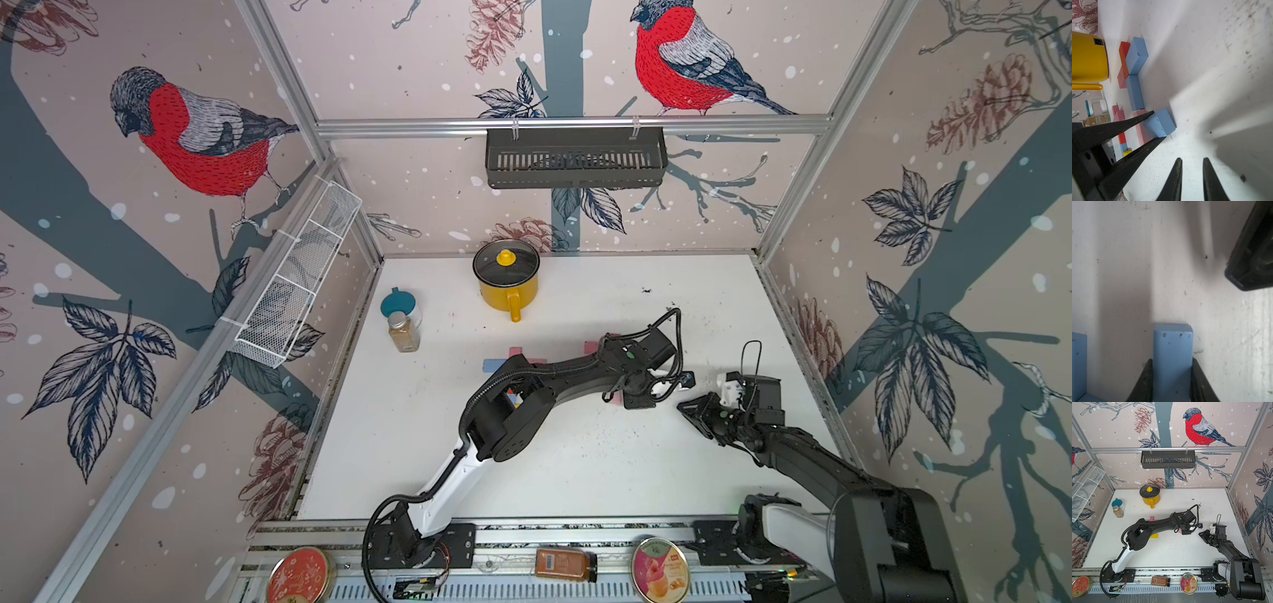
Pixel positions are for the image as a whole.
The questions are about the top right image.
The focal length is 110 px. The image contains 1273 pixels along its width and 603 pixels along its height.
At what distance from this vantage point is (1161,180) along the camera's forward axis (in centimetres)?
21.0

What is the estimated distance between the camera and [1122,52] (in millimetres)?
233

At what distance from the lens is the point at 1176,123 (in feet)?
0.464

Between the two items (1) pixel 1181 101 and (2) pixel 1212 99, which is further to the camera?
(1) pixel 1181 101

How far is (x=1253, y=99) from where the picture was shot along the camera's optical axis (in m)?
0.063

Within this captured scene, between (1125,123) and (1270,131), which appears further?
(1125,123)

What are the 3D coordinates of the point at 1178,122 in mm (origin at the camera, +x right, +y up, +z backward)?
(8, -25, -138)

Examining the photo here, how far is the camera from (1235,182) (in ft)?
0.271

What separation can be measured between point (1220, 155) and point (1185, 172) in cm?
6.7

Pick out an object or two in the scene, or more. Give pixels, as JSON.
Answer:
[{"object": "pink block", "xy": [1141, 128]}]

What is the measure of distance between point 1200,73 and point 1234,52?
3.3 cm

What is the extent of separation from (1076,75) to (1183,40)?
439 mm

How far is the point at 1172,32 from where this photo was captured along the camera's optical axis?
0.392ft

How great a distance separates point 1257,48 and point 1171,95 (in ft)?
0.329

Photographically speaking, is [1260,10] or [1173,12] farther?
[1173,12]

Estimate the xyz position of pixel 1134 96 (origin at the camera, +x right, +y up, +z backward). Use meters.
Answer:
(-0.066, 0.008, -0.219)

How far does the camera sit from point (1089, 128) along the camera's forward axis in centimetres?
12.9

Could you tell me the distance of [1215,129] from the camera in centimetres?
9.2
